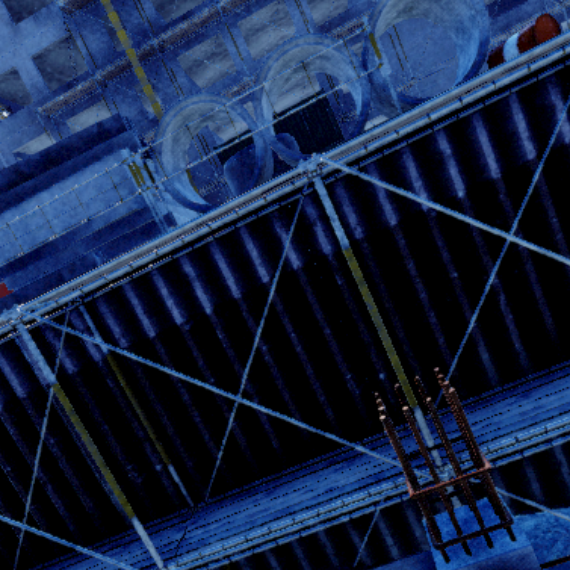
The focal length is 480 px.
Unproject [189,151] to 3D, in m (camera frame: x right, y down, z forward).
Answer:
(-5.78, -7.83, 31.08)

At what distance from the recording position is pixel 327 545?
25.1 feet

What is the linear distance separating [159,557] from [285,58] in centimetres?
733

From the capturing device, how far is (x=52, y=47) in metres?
32.5

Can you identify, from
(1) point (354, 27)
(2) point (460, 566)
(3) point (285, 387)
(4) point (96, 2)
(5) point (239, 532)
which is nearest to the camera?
(2) point (460, 566)

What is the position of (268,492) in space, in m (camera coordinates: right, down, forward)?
(-0.26, 3.25, 7.17)

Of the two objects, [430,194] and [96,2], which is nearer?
[430,194]

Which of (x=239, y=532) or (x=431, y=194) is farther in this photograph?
(x=431, y=194)

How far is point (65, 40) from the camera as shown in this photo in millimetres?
32437

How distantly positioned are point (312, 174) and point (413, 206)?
2223 mm

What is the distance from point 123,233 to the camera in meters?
11.0

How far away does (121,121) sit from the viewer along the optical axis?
11633 millimetres

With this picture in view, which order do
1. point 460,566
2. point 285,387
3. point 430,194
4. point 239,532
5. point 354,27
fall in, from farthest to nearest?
point 354,27 → point 285,387 → point 430,194 → point 239,532 → point 460,566

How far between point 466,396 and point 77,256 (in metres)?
8.70

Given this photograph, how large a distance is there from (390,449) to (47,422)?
18.5ft

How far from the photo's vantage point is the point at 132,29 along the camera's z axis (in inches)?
1207

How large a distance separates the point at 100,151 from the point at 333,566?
990 cm

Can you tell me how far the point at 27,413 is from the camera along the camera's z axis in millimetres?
8066

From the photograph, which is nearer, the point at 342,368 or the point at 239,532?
the point at 239,532

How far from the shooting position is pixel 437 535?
2.92m

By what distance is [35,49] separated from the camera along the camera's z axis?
103ft

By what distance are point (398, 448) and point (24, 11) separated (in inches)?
1621

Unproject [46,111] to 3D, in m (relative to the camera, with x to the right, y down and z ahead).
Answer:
(-14.12, -9.99, 30.67)
